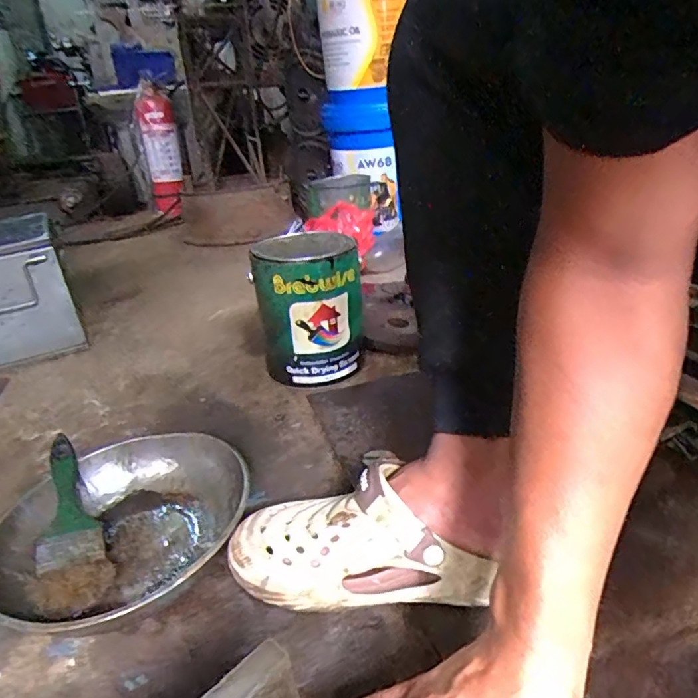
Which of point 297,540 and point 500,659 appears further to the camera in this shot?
point 297,540

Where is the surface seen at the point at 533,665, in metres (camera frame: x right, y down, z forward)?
(0.095, 0.163, 0.268)

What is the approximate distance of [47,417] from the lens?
2.805ft

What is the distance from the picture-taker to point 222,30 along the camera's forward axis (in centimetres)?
187.0

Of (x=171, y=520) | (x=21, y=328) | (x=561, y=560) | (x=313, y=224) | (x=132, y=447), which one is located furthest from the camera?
(x=313, y=224)

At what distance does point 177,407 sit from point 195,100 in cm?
135.4

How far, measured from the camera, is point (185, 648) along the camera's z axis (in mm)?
441

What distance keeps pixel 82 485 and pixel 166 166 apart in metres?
2.30

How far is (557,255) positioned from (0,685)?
1.761 ft

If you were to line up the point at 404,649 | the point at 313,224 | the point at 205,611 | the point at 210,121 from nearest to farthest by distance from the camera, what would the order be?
1. the point at 404,649
2. the point at 205,611
3. the point at 313,224
4. the point at 210,121

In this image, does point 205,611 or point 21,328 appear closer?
point 205,611

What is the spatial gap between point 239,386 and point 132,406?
0.567ft

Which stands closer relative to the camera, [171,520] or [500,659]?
[500,659]

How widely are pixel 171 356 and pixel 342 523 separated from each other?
0.70 m

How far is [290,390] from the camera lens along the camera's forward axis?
83.6 cm

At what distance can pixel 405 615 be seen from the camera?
43.5cm

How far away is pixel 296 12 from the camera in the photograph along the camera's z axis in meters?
1.52

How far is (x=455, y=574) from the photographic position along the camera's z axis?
41.3 cm

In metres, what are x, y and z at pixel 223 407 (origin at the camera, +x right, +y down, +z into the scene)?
(-0.198, 0.091, 0.818)

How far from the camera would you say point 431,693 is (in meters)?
0.28

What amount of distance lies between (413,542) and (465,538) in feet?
0.14

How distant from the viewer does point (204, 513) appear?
22.47 inches

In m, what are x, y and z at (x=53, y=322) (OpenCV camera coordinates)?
(-0.616, -0.055, 1.085)
